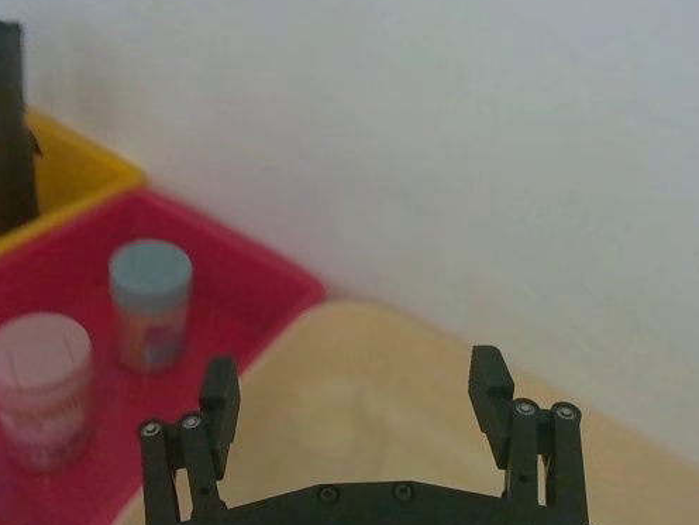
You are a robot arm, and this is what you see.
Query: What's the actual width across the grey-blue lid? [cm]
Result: 4.7 centimeters
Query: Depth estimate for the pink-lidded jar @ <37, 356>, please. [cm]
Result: 27.4 centimeters
